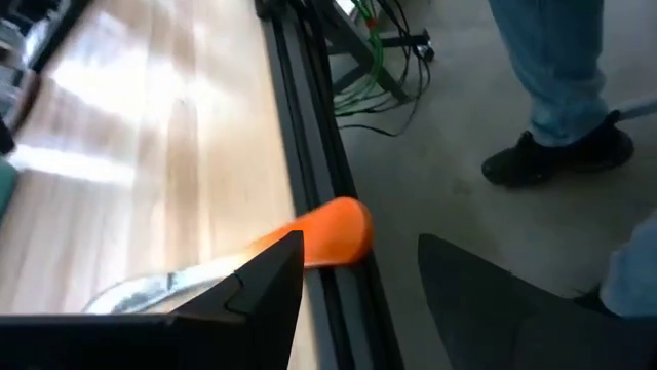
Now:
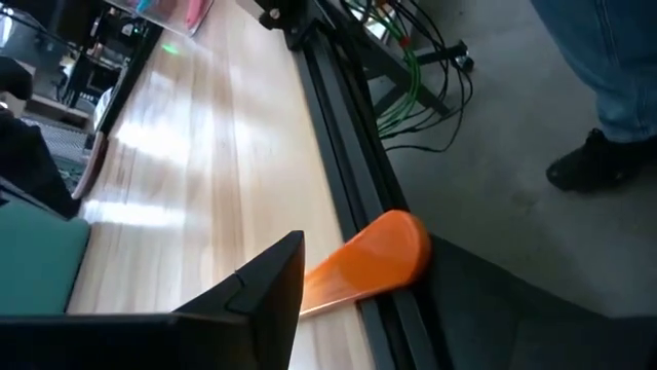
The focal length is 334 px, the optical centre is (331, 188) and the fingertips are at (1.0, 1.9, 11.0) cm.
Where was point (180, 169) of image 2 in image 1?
[131, 122]
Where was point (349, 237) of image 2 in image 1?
[301, 213]
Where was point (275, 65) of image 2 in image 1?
[242, 28]
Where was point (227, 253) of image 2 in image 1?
[180, 212]
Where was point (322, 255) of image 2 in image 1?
[275, 224]
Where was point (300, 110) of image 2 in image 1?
[263, 81]
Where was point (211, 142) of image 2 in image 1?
[169, 99]
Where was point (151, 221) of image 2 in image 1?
[95, 174]
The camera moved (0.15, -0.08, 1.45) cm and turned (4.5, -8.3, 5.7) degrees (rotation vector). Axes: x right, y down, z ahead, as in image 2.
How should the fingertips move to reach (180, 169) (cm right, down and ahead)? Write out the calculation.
In image 1: (131, 122)
Lens distortion: small, but there's too little parallax to triangulate reliably
Depth ≈ 28.9 cm
Right of the camera = (x − centre x) × depth ÷ focal length = (180 − 331) × 28.9 ÷ 334 = -13.1 cm
Down from the camera = (y − centre y) × depth ÷ focal length = (169 − 188) × 28.9 ÷ 334 = -1.6 cm
Offset = (right, down, depth) − fingertips = (-13.1, -1.6, 28.9) − (1.0, 1.9, 11.0) = (-14.1, -3.5, 17.9) cm
Between the fingers? no
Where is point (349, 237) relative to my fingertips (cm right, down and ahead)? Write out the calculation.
In image 1: (301, 213)
Lens distortion: small
With the camera's turn undone = (301, 213) rotated by (-4.5, 8.3, -5.7) degrees = (353, 240)
Parallax in x = 353 − 349 = 4 px, too small to triangulate
Depth ≈ 12.2 cm
Right of the camera = (x − centre x) × depth ÷ focal length = (349 − 331) × 12.2 ÷ 334 = 0.7 cm
Down from the camera = (y − centre y) × depth ÷ focal length = (237 − 188) × 12.2 ÷ 334 = 1.8 cm
Offset = (right, down, depth) − fingertips = (0.7, 1.8, 12.2) − (1.0, 1.9, 11.0) = (-0.3, -0.1, 1.2) cm
Between the fingers? maybe
